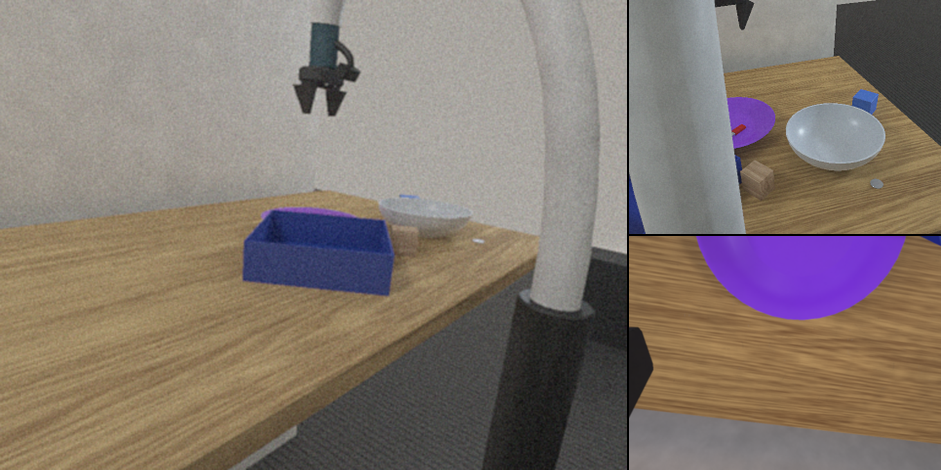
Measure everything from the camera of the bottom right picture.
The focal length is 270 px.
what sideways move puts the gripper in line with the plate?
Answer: Close to 0.5 centimeters to the right.
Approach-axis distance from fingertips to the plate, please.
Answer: Close to 21.9 centimeters.
